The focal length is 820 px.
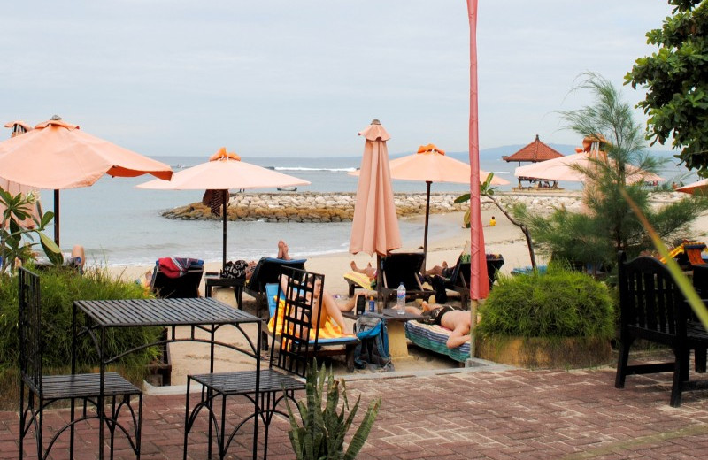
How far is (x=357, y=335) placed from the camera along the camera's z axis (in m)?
7.59

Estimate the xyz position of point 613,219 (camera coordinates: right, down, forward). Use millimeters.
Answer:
(2489, -98, 7879)

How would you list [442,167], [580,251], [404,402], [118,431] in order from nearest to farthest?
1. [118,431]
2. [404,402]
3. [580,251]
4. [442,167]

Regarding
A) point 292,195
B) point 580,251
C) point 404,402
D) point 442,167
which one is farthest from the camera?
point 292,195

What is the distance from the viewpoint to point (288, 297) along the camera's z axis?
5.86 m

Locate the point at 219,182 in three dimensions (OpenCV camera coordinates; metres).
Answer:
(-1.86, -0.66, 11.38)

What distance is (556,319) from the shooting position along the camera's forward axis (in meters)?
6.79

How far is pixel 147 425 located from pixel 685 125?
6.40 meters

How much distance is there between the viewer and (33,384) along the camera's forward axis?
12.7 ft

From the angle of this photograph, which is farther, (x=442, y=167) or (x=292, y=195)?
(x=292, y=195)

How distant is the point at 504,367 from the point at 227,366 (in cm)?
245

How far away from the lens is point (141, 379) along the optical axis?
5.66 m

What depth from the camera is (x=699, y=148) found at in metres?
8.50

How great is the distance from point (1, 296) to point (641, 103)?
6782mm

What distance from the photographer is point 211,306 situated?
4.45 m

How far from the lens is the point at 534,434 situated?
15.7 ft

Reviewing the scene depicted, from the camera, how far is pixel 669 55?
8.66m

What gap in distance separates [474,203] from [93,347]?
3.35m

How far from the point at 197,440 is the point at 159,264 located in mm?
5302

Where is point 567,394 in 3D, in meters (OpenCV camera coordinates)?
(1.52, 1.17, 5.83)

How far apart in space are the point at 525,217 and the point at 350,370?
2.52m

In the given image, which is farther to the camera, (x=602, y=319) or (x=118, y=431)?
(x=602, y=319)
